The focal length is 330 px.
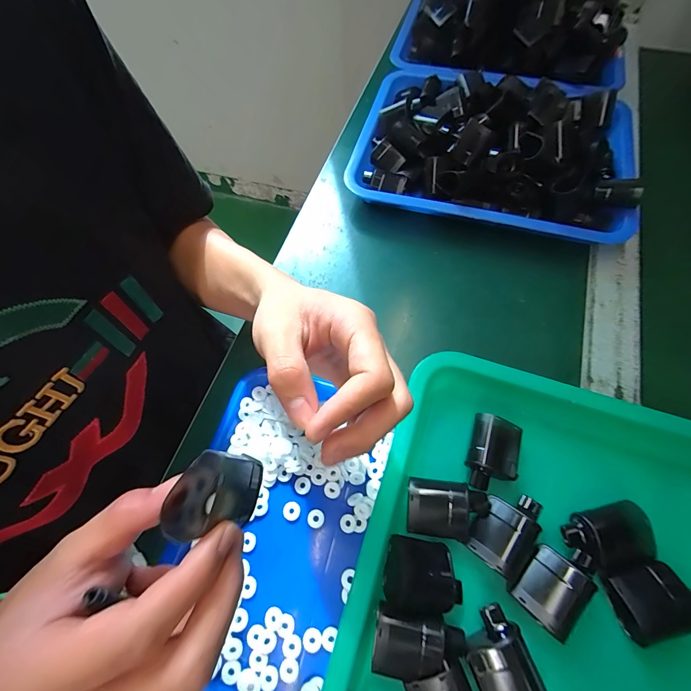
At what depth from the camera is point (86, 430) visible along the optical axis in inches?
9.18

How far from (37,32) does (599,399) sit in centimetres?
57.4

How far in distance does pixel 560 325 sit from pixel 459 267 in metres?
0.121

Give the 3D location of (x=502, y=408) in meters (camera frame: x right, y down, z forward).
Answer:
(0.128, 0.051, 0.270)

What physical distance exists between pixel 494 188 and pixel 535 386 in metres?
0.247

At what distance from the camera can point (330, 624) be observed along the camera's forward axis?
251 millimetres

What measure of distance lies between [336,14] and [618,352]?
98.5cm

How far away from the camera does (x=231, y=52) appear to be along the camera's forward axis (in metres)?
1.040

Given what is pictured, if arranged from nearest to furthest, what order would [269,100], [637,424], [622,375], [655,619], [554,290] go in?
[655,619], [637,424], [622,375], [554,290], [269,100]

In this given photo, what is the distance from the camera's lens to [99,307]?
21.8 centimetres

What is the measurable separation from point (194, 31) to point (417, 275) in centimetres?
123.6

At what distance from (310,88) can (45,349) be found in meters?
1.160

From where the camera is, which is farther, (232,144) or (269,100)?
(232,144)

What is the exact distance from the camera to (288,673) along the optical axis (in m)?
0.239

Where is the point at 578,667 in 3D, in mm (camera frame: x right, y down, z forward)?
(152, 210, 217)

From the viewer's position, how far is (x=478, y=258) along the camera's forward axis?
38.9 centimetres

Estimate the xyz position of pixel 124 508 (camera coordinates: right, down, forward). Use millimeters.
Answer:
(-98, 73, 148)

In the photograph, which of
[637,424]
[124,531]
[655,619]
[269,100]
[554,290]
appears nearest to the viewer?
[124,531]

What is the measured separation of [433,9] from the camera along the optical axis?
19.89 inches

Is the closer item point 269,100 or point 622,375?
point 622,375

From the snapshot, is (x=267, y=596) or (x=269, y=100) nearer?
(x=267, y=596)

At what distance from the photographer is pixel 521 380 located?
265mm

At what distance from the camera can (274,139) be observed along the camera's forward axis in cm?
123.9
